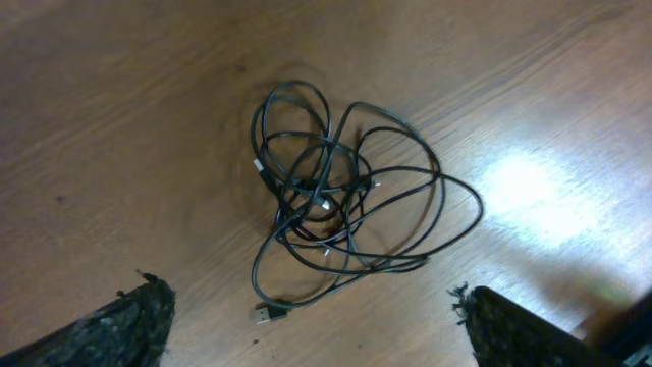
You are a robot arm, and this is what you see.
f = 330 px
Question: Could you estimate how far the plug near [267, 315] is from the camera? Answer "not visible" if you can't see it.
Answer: about 315 millimeters

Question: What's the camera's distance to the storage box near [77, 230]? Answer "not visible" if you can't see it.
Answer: not visible

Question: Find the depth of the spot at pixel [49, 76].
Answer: about 269 millimeters

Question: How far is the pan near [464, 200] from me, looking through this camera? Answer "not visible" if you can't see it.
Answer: not visible

